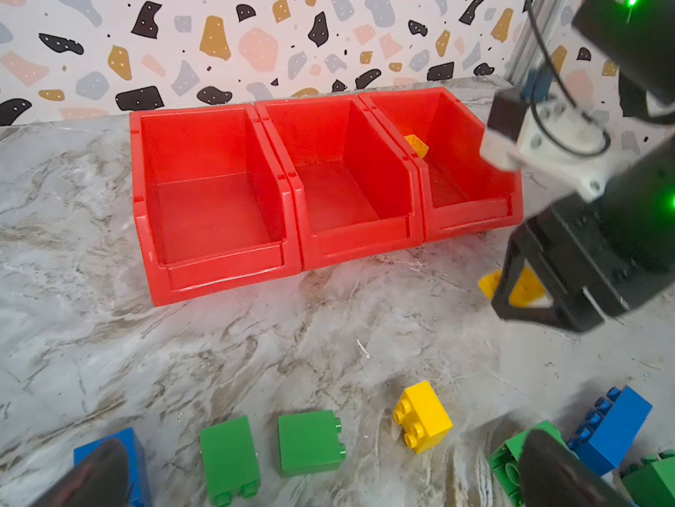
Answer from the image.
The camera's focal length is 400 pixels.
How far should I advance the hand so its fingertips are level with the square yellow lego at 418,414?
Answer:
12.3 centimetres
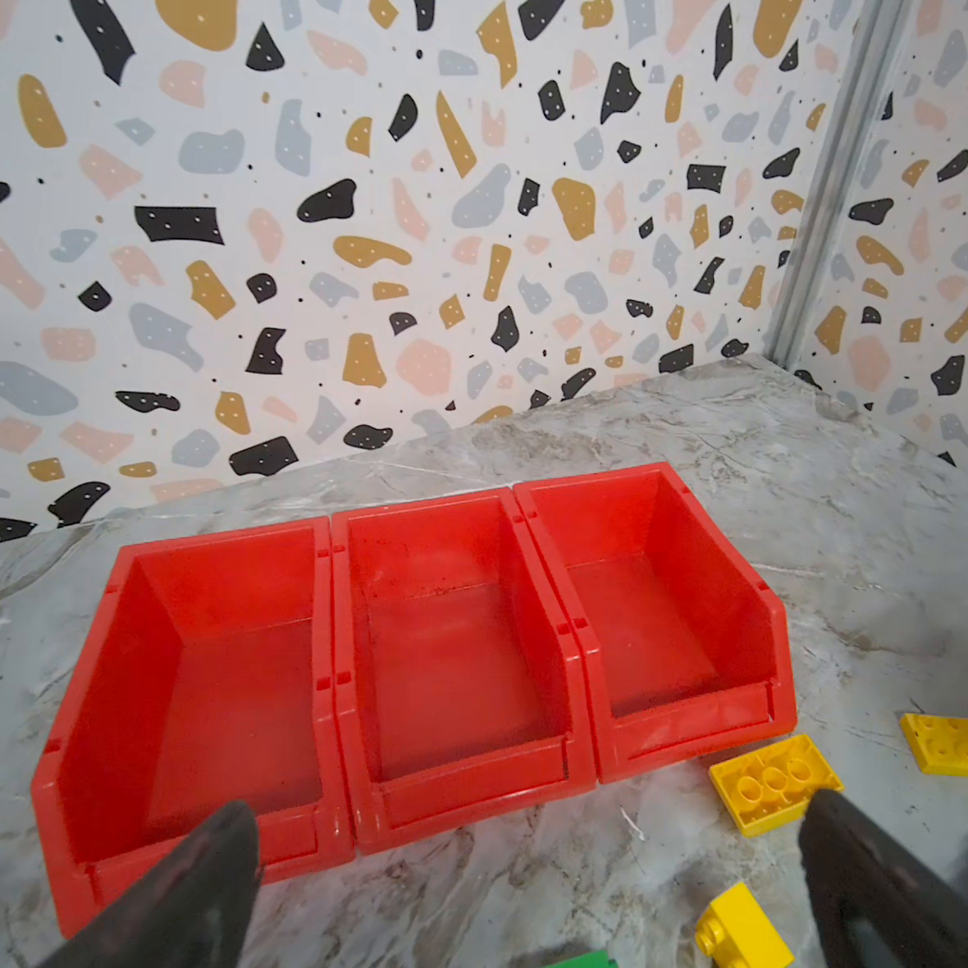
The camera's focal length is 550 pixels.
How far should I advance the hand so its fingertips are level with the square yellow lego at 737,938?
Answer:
7.4 centimetres
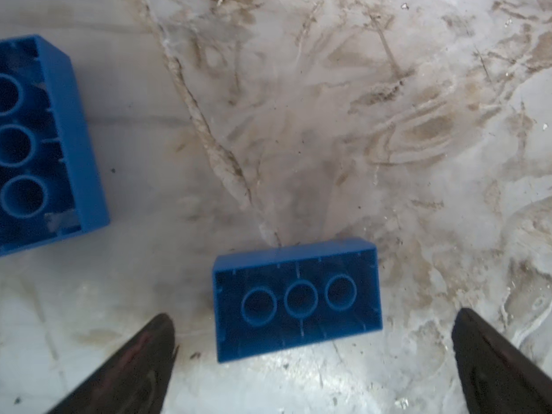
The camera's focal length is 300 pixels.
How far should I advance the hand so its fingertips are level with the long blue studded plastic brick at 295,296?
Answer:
2.1 centimetres
